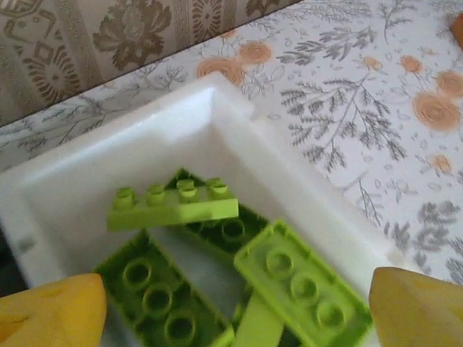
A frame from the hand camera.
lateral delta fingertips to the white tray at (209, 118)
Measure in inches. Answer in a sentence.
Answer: The left/right gap between the gripper fingers and the white tray at (209, 118) measures 0.5 inches to the left.
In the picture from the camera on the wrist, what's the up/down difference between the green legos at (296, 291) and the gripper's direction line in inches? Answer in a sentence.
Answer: In the gripper's frame, the green legos at (296, 291) sits relative to its pointing line, up or down, at 2.1 inches down.
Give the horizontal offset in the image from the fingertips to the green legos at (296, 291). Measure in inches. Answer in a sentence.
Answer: The lateral shift required before the jaws line up with the green legos at (296, 291) is 1.1 inches to the right.
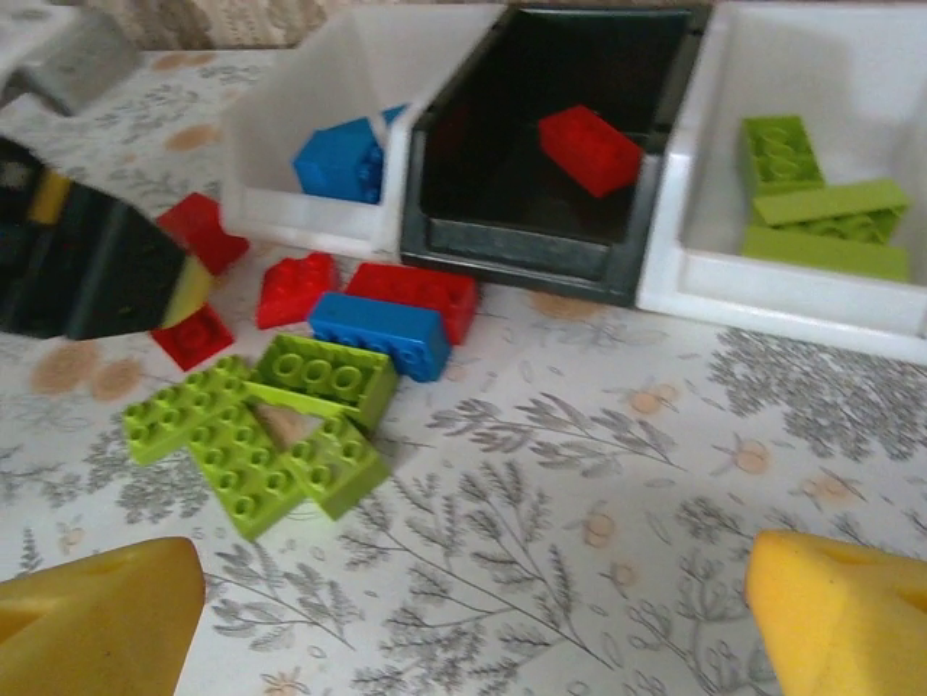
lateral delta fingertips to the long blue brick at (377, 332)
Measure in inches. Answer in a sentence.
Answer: The left/right gap between the gripper fingers and the long blue brick at (377, 332) measures 1.6 inches to the left.
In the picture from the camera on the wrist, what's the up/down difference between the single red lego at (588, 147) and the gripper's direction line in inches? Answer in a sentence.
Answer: In the gripper's frame, the single red lego at (588, 147) sits relative to its pointing line, up or down, at 1.5 inches up.
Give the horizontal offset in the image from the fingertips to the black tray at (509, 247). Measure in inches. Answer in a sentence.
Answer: The lateral shift required before the jaws line up with the black tray at (509, 247) is 0.8 inches to the right.
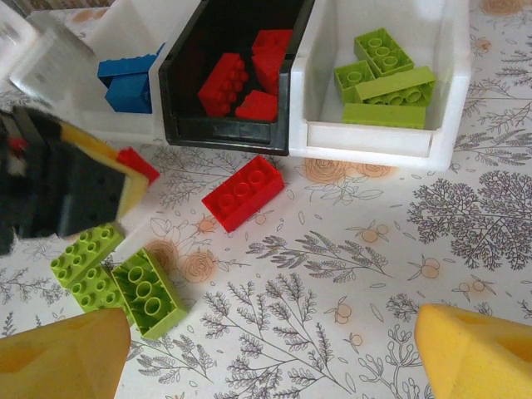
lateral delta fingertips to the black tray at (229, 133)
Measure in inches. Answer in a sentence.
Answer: The left/right gap between the gripper fingers and the black tray at (229, 133) measures 1.3 inches to the left.
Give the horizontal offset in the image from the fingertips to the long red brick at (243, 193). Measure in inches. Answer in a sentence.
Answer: The lateral shift required before the jaws line up with the long red brick at (243, 193) is 0.8 inches to the left.
